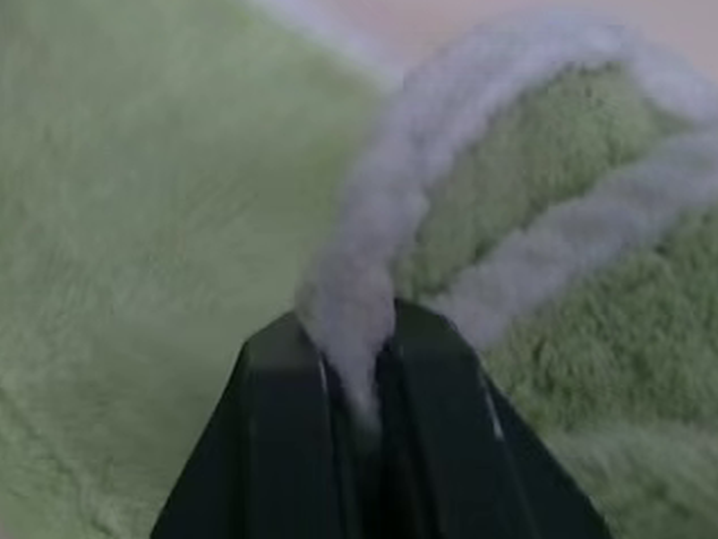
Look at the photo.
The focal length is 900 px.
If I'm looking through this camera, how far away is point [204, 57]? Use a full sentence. From the viewpoint of this photo, point [204, 57] is 19.5 cm away.
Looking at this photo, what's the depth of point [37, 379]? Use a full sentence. By my estimate, point [37, 379] is 12.4 cm from the camera.
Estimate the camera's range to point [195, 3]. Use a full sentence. The z-distance from the camera to point [195, 3] is 20.4 cm.
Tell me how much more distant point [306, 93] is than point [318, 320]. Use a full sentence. Relative to point [318, 320], point [306, 93] is further back by 10.4 cm.
